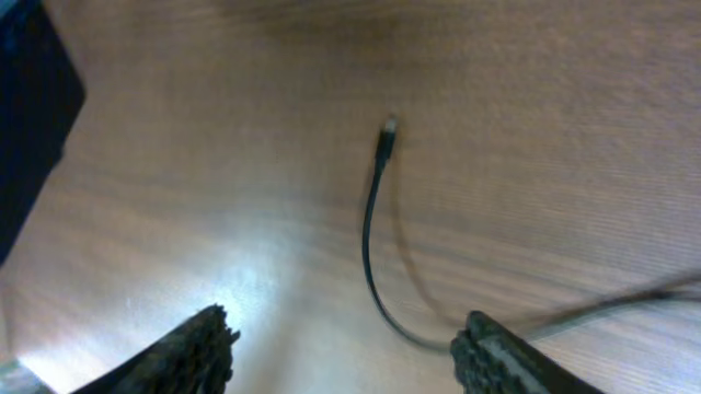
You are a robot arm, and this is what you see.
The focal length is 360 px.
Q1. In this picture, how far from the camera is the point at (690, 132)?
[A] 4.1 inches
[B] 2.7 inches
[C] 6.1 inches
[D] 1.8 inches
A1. C

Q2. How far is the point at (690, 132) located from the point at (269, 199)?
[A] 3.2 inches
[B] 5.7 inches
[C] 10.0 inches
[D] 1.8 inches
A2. C

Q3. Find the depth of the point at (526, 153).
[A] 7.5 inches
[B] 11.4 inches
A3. A

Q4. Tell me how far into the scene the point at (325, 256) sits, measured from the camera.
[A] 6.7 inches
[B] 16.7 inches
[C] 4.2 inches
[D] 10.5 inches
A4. D

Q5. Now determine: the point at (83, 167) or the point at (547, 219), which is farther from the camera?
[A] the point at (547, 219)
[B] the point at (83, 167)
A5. B

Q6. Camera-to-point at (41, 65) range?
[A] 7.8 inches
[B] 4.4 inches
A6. A

